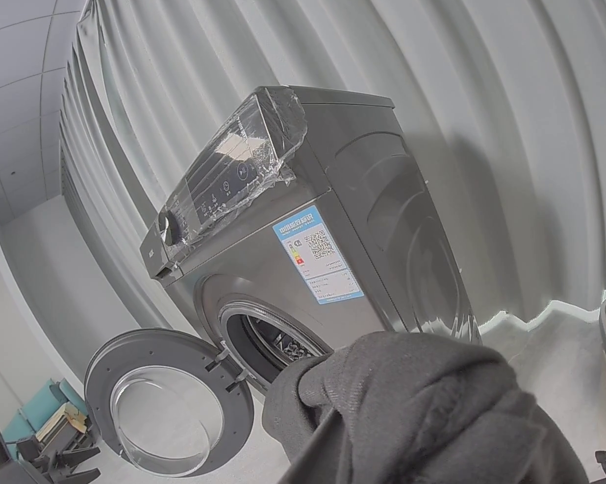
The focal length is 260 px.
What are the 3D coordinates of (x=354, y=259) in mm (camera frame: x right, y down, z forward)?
(53, 18, 260)

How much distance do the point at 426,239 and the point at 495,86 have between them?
512 mm

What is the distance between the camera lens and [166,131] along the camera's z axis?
4.051ft

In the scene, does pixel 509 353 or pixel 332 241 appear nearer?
pixel 332 241

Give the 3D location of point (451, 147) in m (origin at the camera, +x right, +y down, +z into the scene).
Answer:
(0.422, -0.292, 0.646)

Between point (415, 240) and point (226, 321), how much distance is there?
1.321 ft

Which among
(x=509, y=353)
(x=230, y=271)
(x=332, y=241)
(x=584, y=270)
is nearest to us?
(x=332, y=241)

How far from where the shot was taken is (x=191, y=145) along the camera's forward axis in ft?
3.877

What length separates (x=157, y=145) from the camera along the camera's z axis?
1.307m

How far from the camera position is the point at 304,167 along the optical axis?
24.6 centimetres

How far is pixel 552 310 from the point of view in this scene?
1.996ft

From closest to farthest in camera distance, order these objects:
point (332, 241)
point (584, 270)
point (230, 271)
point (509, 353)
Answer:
point (332, 241) → point (230, 271) → point (584, 270) → point (509, 353)

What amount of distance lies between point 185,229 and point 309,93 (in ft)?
0.903

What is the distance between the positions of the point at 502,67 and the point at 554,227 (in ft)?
1.657

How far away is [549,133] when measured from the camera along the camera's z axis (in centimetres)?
44.1

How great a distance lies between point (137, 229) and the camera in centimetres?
166.2

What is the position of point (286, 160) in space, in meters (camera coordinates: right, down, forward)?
(-0.017, -0.076, 0.238)

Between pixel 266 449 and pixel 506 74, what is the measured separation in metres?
1.513

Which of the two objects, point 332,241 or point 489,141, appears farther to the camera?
point 489,141

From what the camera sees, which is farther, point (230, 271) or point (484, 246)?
point (484, 246)

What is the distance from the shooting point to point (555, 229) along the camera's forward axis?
0.536m

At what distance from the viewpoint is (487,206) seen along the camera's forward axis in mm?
617

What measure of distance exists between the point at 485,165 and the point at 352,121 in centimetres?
46.4
